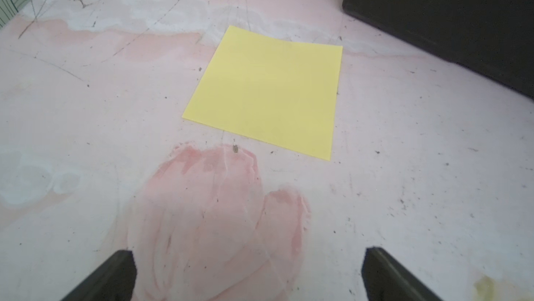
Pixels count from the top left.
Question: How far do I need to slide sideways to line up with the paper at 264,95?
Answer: Looks like 1.4 centimeters right.

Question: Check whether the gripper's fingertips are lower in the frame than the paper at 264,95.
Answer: Yes.

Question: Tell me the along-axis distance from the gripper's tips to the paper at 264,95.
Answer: Something like 14.1 centimeters.

